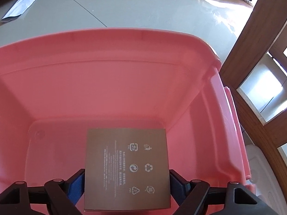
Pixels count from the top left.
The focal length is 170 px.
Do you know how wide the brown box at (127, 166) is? Approximately 2.4 inches.
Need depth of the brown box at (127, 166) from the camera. Looks like 4.9 inches.
